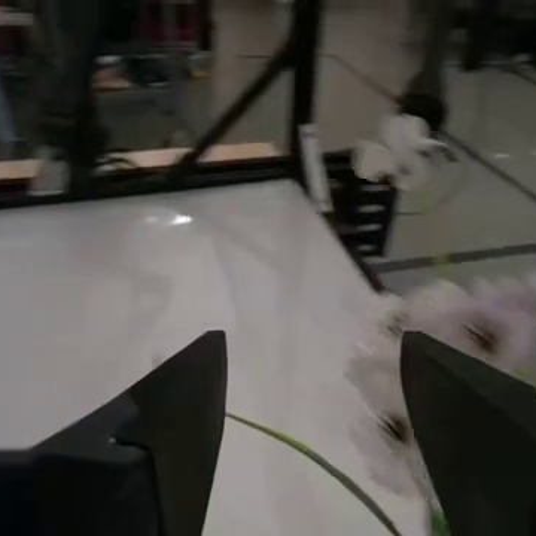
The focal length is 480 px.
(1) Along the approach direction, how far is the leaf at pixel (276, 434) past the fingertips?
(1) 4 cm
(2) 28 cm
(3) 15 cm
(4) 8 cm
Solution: (2)
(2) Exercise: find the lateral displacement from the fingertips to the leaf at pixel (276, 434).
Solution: 1 cm to the left
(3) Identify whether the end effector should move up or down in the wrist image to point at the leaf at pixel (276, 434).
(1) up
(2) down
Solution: (2)
